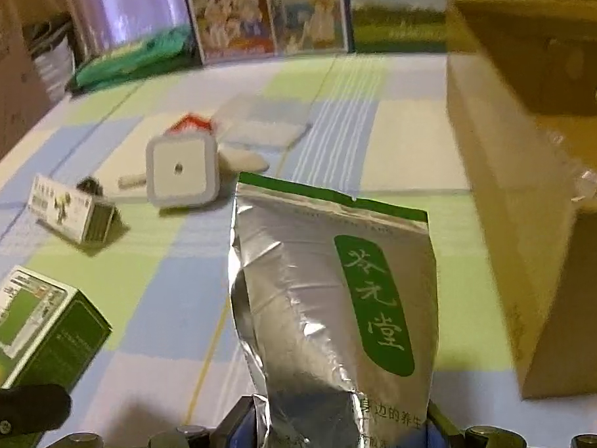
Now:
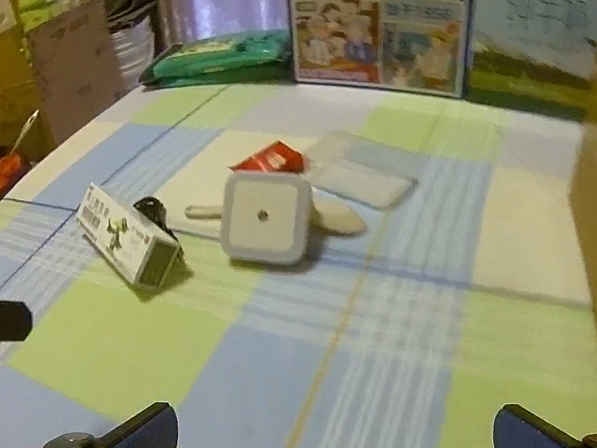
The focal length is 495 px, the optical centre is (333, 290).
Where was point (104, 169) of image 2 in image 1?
[45, 167]
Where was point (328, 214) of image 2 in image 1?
[234, 160]
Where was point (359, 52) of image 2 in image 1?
[254, 29]
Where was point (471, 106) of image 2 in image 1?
[359, 57]
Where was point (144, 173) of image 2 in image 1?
[80, 163]
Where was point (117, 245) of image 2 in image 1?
[64, 215]
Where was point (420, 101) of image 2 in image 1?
[313, 61]
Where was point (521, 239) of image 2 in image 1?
[405, 151]
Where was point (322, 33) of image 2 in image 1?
[219, 19]
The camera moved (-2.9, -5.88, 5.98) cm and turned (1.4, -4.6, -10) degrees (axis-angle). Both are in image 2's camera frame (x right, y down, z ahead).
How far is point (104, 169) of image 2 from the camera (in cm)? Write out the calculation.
Same point in image 1: (45, 167)
Lens distortion: too large to triangulate
Depth ≈ 47.6 cm
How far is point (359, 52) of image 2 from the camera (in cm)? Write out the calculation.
Same point in image 1: (254, 29)
Lens distortion: too large to triangulate
Depth ≈ 55.5 cm
